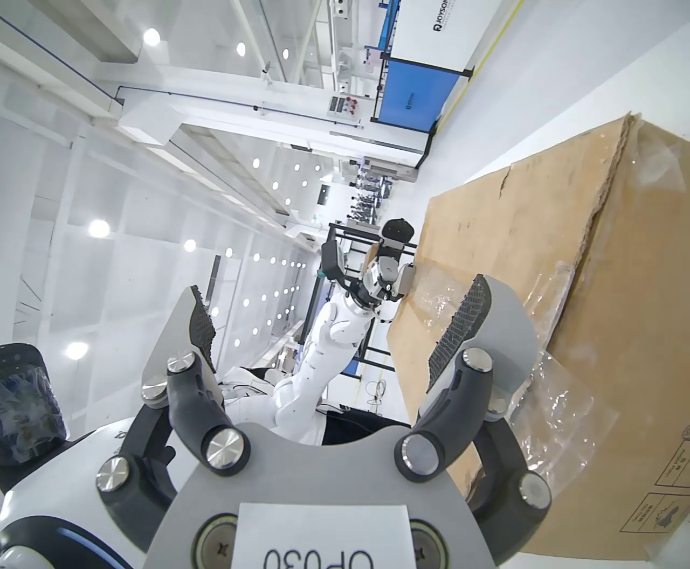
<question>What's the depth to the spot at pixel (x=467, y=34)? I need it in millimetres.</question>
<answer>2537 millimetres</answer>
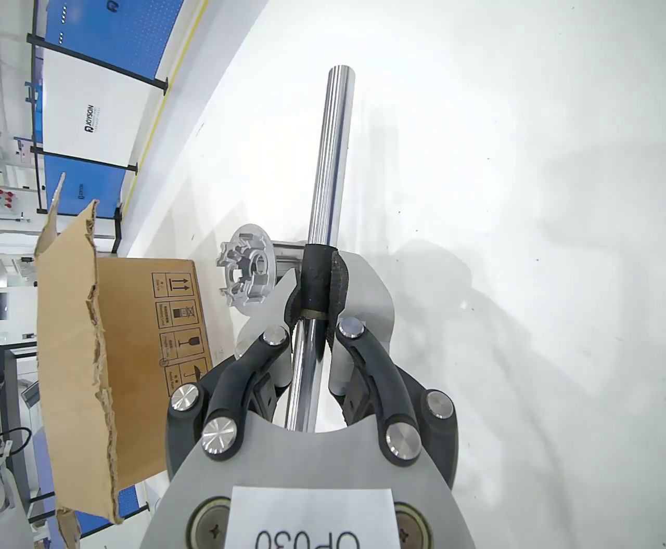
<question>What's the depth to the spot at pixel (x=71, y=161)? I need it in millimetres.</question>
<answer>2991 millimetres</answer>
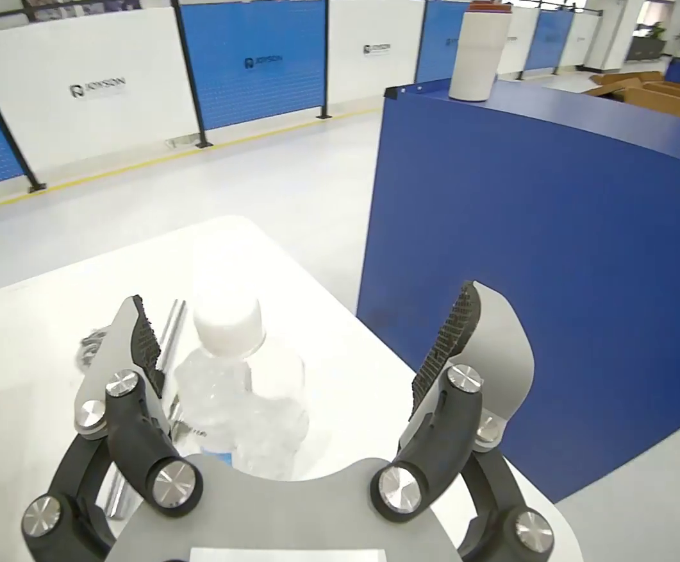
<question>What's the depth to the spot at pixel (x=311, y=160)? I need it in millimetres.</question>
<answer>2451 millimetres</answer>
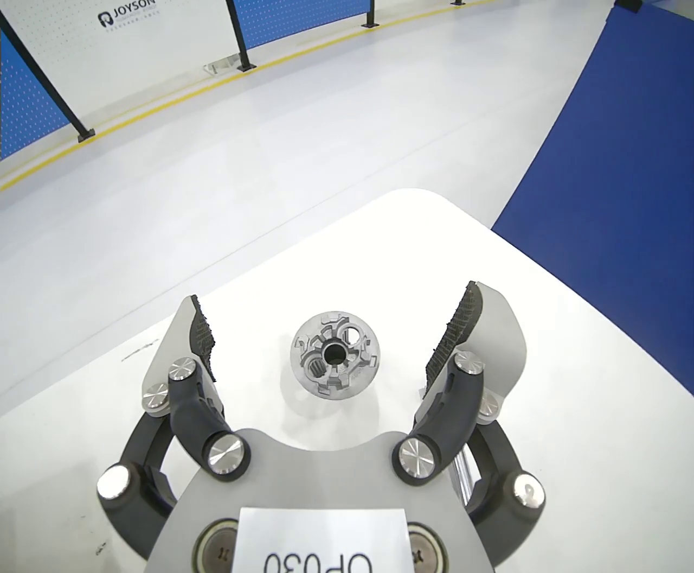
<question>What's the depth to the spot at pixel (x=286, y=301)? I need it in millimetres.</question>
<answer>244 millimetres</answer>
